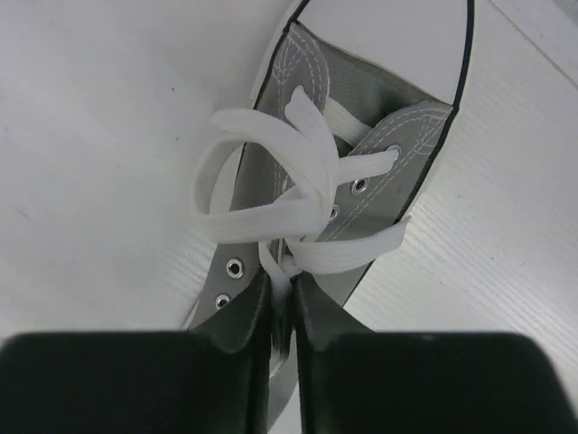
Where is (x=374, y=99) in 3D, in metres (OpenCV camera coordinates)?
(0.034, -0.046, 0.138)

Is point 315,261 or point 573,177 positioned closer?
point 315,261

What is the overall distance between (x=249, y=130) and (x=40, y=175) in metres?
0.130

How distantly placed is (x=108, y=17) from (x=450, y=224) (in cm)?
19.9

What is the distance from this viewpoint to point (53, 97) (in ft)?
0.559

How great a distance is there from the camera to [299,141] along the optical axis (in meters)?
0.113

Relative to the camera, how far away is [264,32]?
0.543 feet

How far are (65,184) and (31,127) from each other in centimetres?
3.1

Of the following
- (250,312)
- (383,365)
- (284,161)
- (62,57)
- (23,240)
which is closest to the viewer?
(383,365)

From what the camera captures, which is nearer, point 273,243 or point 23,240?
point 273,243

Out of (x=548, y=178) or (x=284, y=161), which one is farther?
(x=548, y=178)

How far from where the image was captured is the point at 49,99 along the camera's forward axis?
0.171m

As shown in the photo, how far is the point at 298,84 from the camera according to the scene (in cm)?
12.8

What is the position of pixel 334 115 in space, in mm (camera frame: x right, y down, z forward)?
(18, -39, 135)

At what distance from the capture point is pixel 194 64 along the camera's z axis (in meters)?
0.168

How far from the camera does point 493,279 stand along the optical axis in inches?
7.79

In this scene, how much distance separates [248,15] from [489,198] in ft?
0.502

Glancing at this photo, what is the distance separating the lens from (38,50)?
165 mm

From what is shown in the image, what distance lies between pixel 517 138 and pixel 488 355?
18.6 cm

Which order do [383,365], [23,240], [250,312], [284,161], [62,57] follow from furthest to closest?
[23,240] → [62,57] → [284,161] → [250,312] → [383,365]

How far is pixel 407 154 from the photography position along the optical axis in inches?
5.59

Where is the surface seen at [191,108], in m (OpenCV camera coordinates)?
(-0.047, -0.054, 0.173)

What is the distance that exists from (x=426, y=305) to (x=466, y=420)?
0.186m
